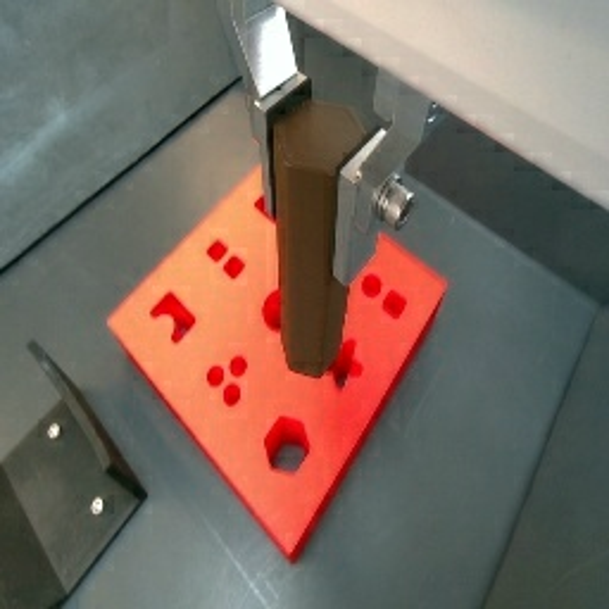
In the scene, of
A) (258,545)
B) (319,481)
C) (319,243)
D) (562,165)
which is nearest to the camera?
(562,165)

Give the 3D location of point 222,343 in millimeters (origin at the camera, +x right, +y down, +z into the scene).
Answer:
(-67, 26, 329)

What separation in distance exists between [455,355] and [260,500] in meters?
0.223

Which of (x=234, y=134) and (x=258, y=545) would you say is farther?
(x=234, y=134)

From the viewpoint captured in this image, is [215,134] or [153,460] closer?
[153,460]

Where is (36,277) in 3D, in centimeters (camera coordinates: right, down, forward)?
(-30.3, -2.4, 42.6)

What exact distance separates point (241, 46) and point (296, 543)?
0.784 ft

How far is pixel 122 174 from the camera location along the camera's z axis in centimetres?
49.4

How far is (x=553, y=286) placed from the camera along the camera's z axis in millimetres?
406

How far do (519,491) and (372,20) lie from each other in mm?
343

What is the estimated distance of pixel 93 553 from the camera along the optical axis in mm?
299

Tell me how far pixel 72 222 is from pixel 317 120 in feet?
1.451

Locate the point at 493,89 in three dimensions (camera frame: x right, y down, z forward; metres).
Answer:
(0.034, -0.028, 0.065)

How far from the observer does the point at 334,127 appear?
12.6 centimetres

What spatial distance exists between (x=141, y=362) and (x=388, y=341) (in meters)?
0.217

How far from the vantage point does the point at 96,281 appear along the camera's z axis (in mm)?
422

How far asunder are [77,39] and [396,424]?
51.3 cm

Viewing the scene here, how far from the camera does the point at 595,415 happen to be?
0.310 m

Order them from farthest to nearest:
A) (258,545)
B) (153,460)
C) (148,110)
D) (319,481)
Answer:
(148,110) > (153,460) > (258,545) > (319,481)

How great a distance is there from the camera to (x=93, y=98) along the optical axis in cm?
47.4

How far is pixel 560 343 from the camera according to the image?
377 mm

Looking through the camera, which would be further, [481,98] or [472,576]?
[472,576]

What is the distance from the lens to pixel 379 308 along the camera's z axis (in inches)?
13.44
